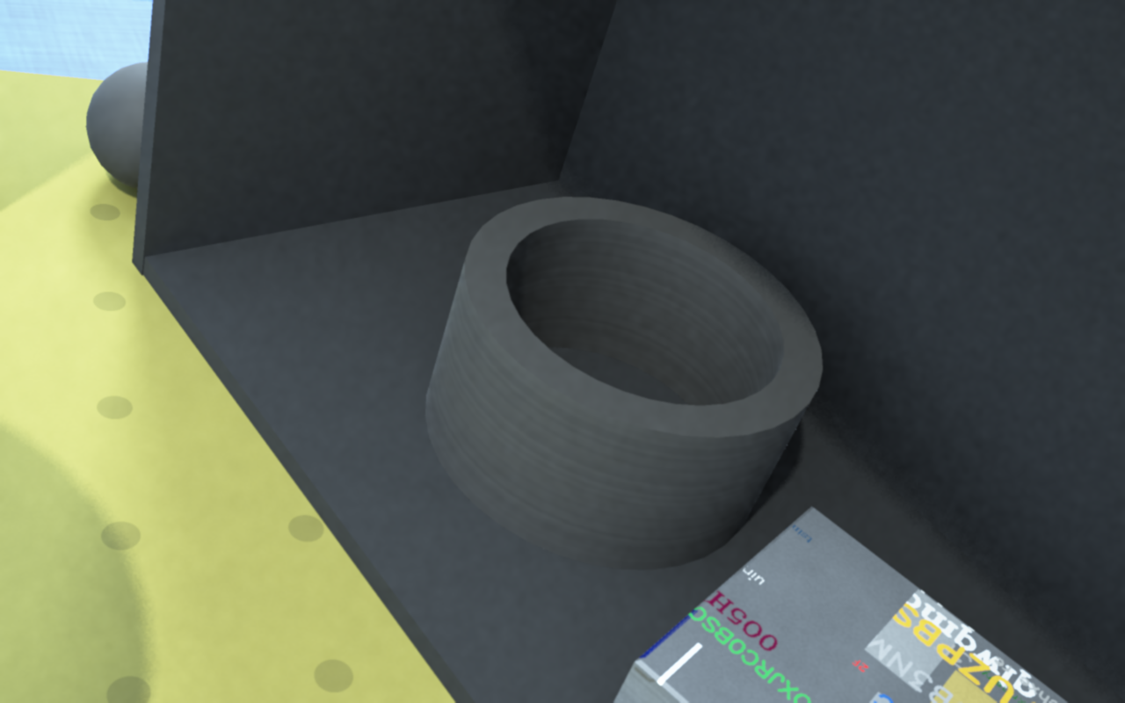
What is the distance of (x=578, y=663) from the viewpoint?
0.286m

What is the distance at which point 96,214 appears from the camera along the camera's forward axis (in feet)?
1.224

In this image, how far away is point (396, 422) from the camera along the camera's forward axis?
13.02 inches

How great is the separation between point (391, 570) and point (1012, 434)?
171 mm

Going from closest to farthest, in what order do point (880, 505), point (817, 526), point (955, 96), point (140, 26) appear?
point (817, 526) < point (955, 96) < point (880, 505) < point (140, 26)

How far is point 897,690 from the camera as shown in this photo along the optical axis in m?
0.269

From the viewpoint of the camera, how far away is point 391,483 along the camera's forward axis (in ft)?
1.026

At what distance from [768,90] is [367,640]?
0.200 metres

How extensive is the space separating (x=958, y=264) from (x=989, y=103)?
0.145ft

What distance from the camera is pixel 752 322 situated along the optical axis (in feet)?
1.125

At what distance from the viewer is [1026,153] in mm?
313

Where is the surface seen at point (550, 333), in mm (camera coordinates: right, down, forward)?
(-4, -5, 370)

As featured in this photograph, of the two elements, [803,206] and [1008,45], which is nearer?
[1008,45]

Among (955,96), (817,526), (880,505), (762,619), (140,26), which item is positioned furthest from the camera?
(140,26)

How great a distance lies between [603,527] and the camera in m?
0.302

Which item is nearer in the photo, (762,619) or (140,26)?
(762,619)

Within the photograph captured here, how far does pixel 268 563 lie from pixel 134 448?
0.048 m

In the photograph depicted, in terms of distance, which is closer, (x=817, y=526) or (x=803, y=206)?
(x=817, y=526)

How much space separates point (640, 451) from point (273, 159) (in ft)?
0.492

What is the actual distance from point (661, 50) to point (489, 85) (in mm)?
57

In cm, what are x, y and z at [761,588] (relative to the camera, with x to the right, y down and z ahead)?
(4.6, 5.4, 28.1)

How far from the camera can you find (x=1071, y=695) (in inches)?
12.71

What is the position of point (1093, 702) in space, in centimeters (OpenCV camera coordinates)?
(14.0, 9.2, 32.3)
